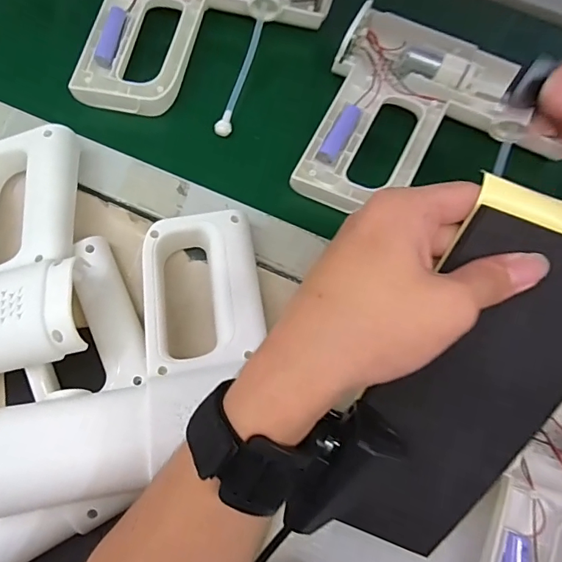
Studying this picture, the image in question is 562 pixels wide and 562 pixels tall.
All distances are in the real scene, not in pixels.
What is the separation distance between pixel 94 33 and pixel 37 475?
35.3 centimetres

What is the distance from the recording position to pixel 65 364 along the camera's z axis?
1.017 feet

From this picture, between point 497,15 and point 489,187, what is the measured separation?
1.396 ft

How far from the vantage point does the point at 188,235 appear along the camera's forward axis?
1.115 feet

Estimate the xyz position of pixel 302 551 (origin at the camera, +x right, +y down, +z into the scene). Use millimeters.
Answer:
(11, 189, 341)

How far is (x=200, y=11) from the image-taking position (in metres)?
0.40

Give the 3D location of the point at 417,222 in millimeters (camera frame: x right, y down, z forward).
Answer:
(57, -27, 211)

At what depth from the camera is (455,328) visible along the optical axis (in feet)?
0.67

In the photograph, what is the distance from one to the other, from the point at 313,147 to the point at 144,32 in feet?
0.60

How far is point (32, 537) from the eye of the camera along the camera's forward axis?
0.903 ft

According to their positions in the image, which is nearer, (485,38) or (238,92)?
(238,92)

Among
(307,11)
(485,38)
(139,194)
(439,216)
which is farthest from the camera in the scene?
(485,38)

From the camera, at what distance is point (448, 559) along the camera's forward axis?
339 millimetres

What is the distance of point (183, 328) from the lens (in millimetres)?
362

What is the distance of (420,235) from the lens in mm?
213

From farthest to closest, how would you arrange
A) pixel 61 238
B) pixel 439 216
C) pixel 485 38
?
pixel 485 38 → pixel 61 238 → pixel 439 216

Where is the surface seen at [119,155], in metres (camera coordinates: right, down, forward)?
(-0.133, -0.103, 0.353)

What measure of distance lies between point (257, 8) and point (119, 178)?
20.7 centimetres

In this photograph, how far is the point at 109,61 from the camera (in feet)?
1.23

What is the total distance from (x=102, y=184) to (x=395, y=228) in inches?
9.72

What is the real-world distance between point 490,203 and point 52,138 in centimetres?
29.9

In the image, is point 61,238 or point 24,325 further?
point 61,238
